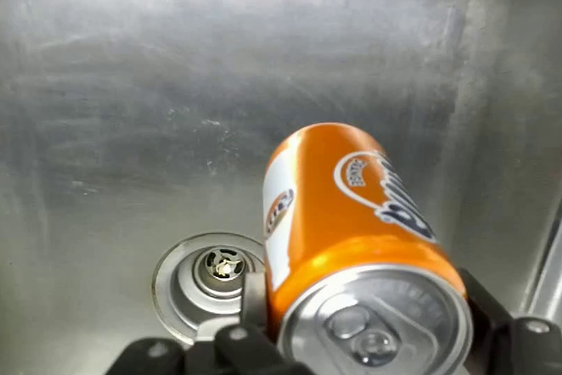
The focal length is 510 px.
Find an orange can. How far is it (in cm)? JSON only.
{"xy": [370, 318], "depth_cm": 13.7}
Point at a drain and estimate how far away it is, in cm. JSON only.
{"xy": [204, 266], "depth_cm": 45.0}
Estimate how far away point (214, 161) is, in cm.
37.3
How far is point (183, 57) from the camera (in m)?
0.335
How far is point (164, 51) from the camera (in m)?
0.333
